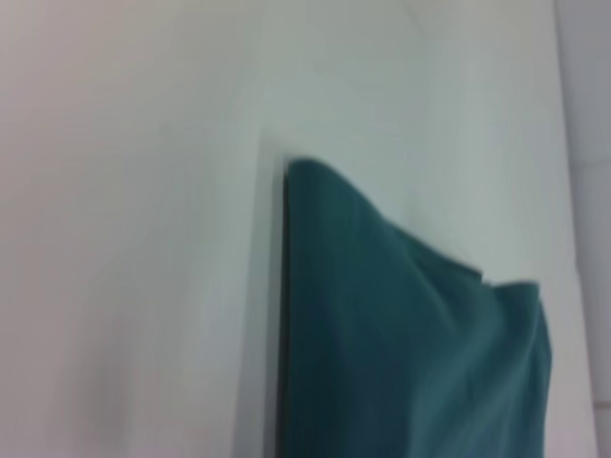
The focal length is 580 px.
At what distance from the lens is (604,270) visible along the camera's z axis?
2.991 feet

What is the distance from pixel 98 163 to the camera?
19.6cm

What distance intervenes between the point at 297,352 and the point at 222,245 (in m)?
0.058

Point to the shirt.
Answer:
[410, 344]

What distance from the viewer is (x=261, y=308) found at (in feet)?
0.843

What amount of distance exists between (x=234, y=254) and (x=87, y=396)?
0.285ft

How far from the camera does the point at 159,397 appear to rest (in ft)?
0.675

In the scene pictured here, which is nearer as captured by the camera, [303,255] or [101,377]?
[101,377]

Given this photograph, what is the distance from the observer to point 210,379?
0.744 feet

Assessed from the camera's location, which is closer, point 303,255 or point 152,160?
point 152,160

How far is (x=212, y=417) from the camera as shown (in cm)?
22.5

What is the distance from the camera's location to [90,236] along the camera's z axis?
0.622 ft

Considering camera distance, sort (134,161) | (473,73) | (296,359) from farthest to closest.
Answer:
(473,73) > (296,359) > (134,161)

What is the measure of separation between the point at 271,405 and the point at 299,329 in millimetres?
34

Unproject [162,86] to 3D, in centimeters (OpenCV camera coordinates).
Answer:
(-5.3, -5.7, 22.5)

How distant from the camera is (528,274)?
646mm

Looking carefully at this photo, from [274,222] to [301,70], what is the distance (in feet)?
0.301

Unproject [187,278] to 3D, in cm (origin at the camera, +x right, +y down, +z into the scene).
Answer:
(-4.3, 1.7, 22.5)
